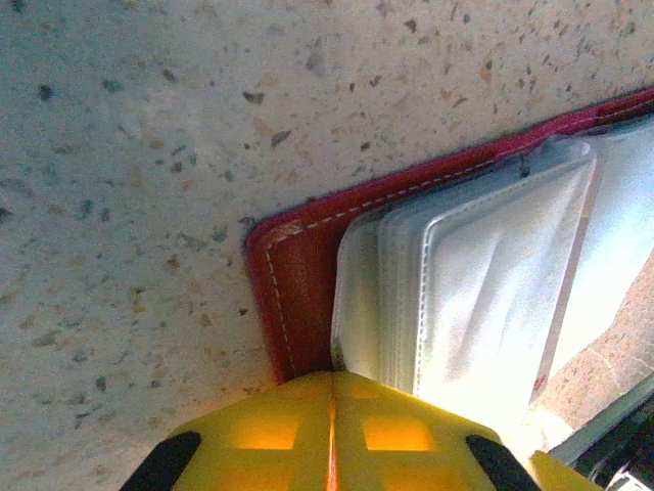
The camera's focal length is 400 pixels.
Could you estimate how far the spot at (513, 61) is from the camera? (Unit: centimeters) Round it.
The camera is 8 cm from the spot at (513, 61).

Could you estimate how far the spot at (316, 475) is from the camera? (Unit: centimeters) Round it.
The camera is 5 cm from the spot at (316, 475).

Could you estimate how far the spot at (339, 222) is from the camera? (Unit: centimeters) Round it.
The camera is 7 cm from the spot at (339, 222).

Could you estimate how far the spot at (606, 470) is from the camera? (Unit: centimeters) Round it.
The camera is 34 cm from the spot at (606, 470).

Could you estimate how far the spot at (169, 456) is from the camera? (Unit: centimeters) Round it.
The camera is 6 cm from the spot at (169, 456).

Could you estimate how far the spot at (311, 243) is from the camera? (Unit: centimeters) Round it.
The camera is 7 cm from the spot at (311, 243).

